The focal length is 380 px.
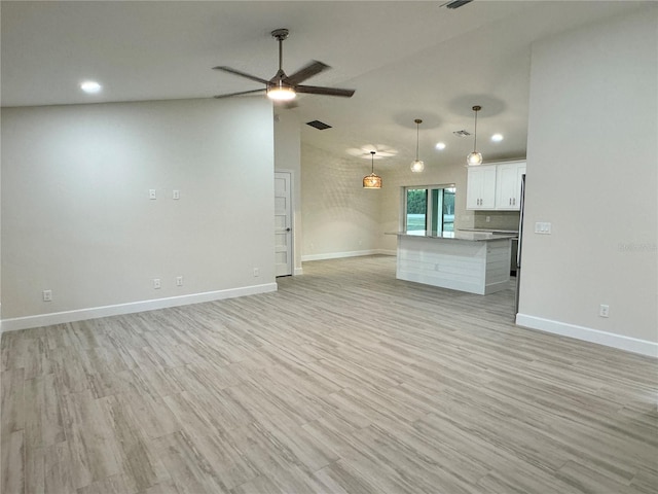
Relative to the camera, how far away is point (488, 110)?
6.13 meters

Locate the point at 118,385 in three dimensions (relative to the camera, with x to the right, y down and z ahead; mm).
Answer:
(-1603, 1054, 2898)

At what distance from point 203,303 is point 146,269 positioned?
89cm

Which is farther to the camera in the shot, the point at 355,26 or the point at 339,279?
the point at 339,279

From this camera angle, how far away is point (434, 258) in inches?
258

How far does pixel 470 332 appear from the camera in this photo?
4.09 m

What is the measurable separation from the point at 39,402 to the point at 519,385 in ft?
11.3

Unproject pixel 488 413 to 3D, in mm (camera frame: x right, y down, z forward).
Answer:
(1039, 1079, 2471)

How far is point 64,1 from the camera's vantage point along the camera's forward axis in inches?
80.7

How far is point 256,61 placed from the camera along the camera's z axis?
144 inches

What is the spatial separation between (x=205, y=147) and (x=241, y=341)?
116 inches

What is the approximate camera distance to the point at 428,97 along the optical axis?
5.85 metres

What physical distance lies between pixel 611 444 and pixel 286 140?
22.1 ft

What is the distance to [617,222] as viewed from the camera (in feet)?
11.7

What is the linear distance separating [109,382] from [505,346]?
3.49 metres

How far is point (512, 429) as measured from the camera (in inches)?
89.7

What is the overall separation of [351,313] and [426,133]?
4506 millimetres

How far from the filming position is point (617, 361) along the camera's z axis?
130 inches

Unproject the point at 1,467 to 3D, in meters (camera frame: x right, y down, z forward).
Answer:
(-1.69, 1.14, 1.96)

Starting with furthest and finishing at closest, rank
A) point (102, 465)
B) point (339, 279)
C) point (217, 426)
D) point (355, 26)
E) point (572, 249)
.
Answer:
point (339, 279) > point (572, 249) > point (355, 26) > point (217, 426) > point (102, 465)

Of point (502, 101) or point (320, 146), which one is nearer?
point (502, 101)

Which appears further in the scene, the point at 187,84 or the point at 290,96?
the point at 187,84

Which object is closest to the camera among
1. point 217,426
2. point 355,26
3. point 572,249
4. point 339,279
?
point 217,426
